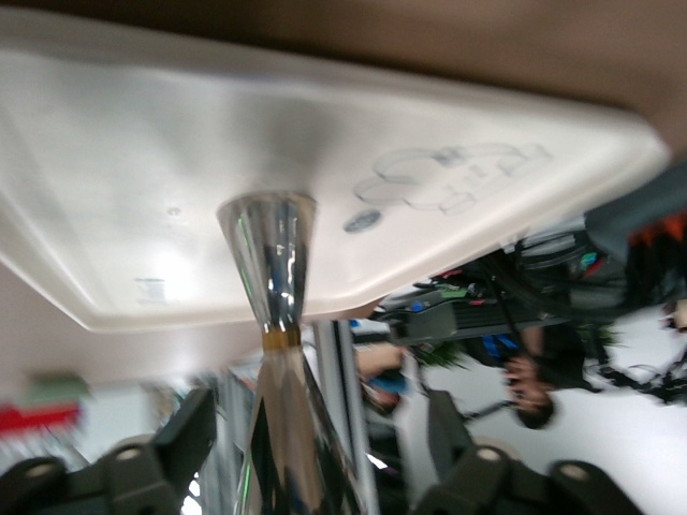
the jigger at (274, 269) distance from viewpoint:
15.5 cm.
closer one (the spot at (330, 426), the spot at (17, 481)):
The spot at (17, 481).
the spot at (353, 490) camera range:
13.5 cm.
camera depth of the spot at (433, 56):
10.3 cm.
